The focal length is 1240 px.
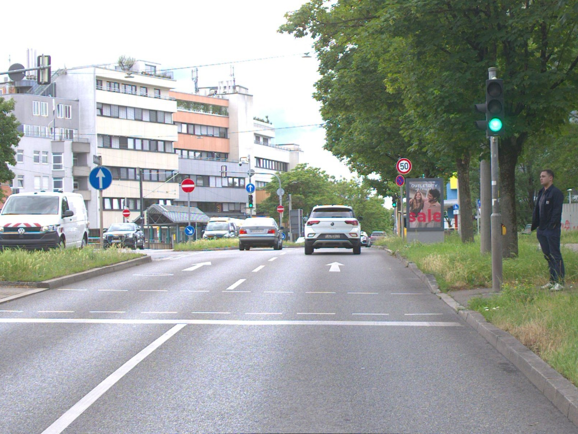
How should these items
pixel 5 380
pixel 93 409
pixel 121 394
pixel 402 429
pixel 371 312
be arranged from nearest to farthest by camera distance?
pixel 402 429 → pixel 93 409 → pixel 121 394 → pixel 5 380 → pixel 371 312

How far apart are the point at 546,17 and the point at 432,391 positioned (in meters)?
13.4

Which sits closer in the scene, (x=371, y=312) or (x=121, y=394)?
(x=121, y=394)

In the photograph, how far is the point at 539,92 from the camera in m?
22.4

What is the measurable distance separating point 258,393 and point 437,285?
13.1 metres

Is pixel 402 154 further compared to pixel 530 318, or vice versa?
pixel 402 154

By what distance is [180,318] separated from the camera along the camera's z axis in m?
15.8

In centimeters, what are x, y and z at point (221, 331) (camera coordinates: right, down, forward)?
(-77, 130, 1412)

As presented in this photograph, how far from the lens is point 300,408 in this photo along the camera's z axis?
8932 mm

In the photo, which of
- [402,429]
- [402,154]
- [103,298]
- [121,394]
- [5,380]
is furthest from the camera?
[402,154]

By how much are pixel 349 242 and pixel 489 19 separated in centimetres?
1569

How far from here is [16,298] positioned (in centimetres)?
1864

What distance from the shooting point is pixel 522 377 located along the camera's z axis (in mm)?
10459

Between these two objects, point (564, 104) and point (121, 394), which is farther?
point (564, 104)

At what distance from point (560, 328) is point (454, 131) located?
1170cm

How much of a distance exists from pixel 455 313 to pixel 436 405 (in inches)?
300

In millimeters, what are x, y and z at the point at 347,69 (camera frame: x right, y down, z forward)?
(1589, -3946, 33489)

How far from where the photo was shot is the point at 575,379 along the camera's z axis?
9.38 m

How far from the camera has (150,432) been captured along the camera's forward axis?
804 cm

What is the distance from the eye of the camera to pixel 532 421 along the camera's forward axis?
827 cm

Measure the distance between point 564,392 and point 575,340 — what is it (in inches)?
98.2

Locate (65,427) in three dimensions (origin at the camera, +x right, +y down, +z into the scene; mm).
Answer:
(-1468, 1371, 8162)

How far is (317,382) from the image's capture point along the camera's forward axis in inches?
397
